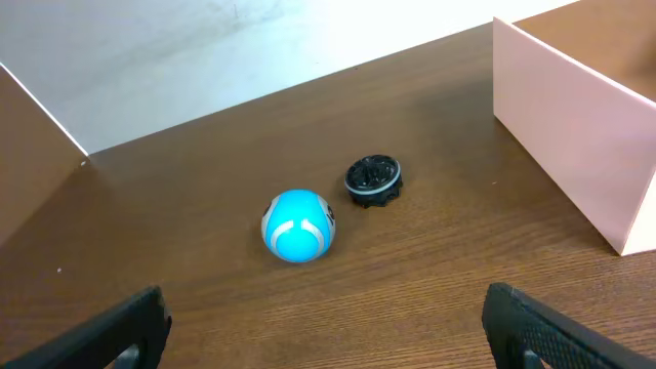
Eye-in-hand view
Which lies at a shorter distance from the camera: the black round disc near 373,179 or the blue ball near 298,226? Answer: blue ball
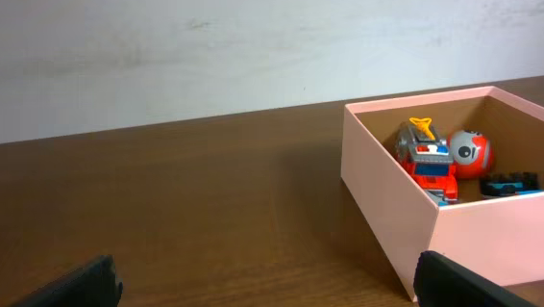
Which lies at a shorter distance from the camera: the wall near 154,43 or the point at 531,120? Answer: point at 531,120
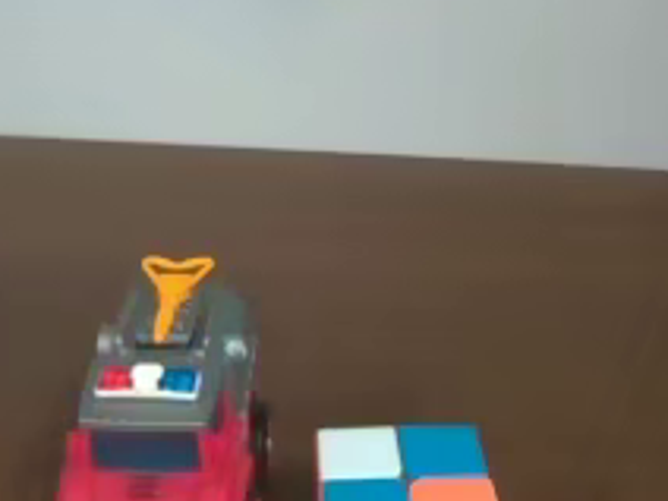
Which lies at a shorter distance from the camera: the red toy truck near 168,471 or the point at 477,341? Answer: red toy truck near 168,471
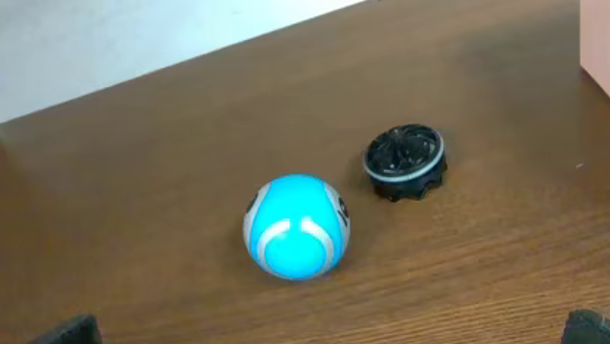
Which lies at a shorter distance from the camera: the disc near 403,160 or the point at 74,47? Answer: disc near 403,160
